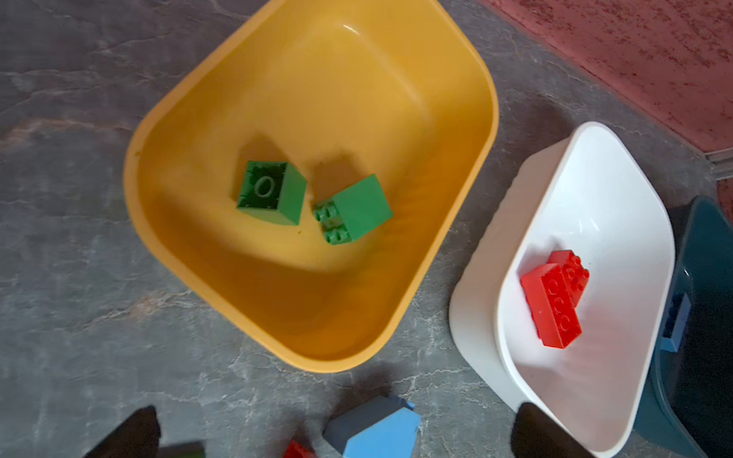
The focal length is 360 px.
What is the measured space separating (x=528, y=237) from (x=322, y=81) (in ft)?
0.621

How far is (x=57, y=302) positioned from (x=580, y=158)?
0.434 metres

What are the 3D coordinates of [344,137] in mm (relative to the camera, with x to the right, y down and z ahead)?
(-18, -67, 281)

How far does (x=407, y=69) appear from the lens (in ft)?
1.001

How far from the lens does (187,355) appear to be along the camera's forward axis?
0.211 meters

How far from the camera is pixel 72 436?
179mm

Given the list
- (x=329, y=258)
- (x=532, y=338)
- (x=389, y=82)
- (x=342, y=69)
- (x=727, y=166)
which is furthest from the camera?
(x=727, y=166)

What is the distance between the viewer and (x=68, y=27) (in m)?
0.200

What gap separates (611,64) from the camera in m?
0.492

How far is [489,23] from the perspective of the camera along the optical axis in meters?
0.394

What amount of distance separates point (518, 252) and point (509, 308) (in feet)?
0.308

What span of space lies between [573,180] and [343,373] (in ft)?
0.998

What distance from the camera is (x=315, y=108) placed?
272 millimetres

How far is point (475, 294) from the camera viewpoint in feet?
0.915

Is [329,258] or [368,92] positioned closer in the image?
[329,258]

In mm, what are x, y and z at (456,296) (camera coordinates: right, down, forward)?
(71, 51, 301)

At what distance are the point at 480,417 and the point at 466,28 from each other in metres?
0.345

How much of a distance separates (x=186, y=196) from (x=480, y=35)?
332 millimetres

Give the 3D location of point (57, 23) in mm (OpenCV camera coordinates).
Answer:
(-186, -116, 198)

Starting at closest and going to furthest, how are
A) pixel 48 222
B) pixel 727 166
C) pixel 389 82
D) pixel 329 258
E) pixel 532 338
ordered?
pixel 48 222 < pixel 329 258 < pixel 389 82 < pixel 532 338 < pixel 727 166

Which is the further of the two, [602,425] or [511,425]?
[511,425]

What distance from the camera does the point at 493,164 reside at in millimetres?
365
